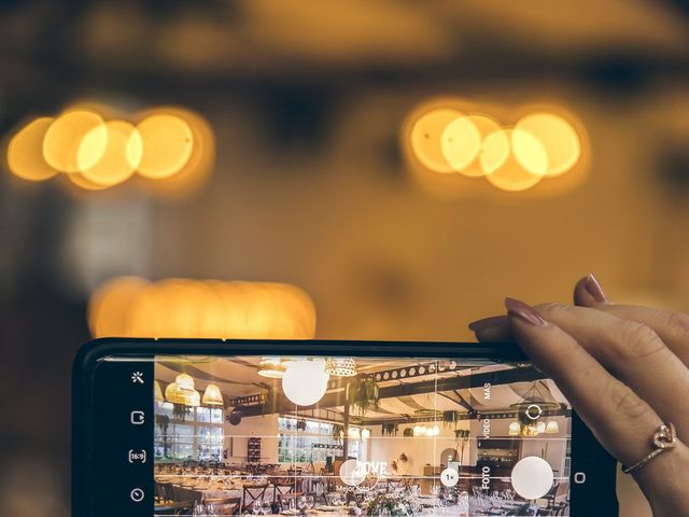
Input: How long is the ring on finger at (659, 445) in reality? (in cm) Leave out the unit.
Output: 1.9
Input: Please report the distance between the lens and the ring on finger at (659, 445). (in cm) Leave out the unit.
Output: 28.3
